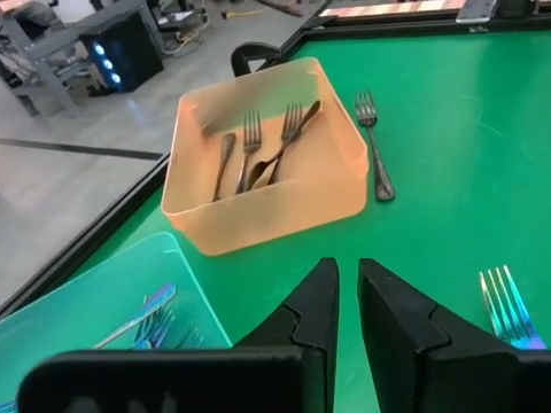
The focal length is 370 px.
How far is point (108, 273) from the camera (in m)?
0.285
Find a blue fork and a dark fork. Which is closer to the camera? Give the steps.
Blue fork: pixel (509, 314), depth ≈ 25.3 cm
Dark fork: pixel (363, 101), depth ≈ 49.9 cm
Depths: 25.3 < 49.9
Answer: blue fork
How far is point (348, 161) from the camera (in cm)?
40.2
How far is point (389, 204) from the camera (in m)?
0.357
